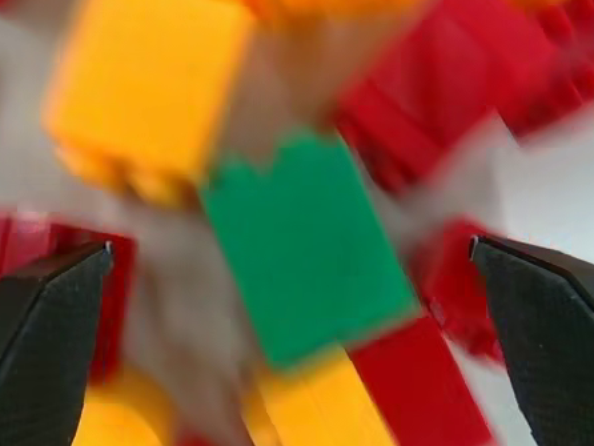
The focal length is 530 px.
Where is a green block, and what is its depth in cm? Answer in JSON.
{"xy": [306, 248], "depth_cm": 10.4}
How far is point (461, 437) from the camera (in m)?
0.108
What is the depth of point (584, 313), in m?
0.069
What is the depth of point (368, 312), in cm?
10.3
